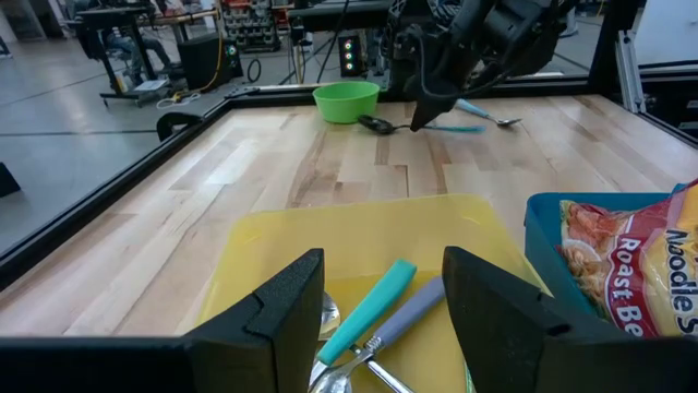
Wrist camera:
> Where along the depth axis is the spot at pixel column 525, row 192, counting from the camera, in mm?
388 mm.
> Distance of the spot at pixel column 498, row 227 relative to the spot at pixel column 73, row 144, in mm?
4061 mm.
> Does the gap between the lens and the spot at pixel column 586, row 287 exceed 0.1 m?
Yes.
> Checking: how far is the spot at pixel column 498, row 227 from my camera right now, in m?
0.235 m.
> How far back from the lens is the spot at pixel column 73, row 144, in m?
3.238 m.
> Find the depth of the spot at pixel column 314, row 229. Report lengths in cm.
26.8 cm.
